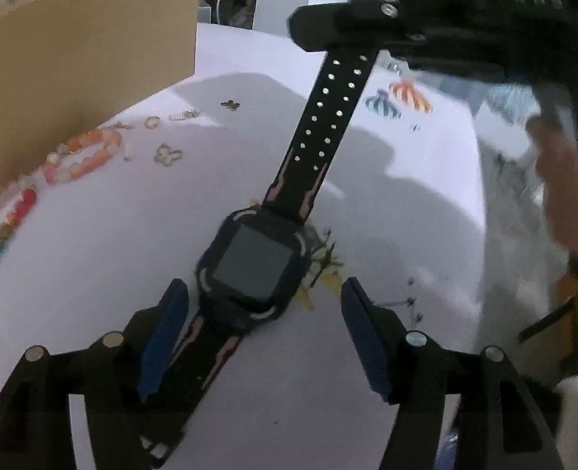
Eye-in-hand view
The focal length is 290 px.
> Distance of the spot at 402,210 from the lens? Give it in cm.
17.9
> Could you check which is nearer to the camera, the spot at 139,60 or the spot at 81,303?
spot at 81,303
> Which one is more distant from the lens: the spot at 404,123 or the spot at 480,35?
spot at 404,123
